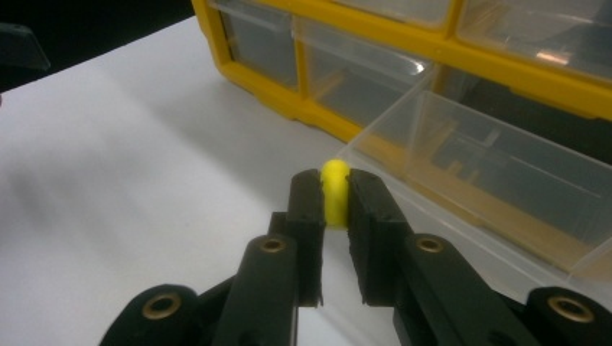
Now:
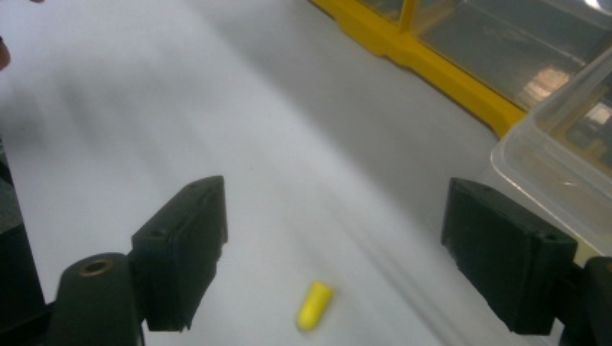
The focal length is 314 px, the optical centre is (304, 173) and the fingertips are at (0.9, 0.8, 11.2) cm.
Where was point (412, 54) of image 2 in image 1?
[315, 115]
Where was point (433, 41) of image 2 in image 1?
[330, 103]
